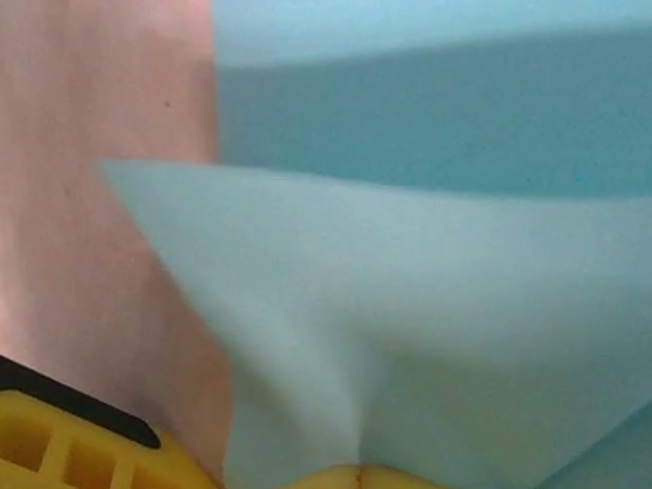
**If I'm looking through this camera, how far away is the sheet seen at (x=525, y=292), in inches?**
2.9 inches.

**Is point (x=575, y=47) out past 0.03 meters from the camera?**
Yes.

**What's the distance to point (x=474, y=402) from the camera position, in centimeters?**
8.1 centimeters.

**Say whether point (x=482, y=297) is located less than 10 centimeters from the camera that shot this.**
Yes.

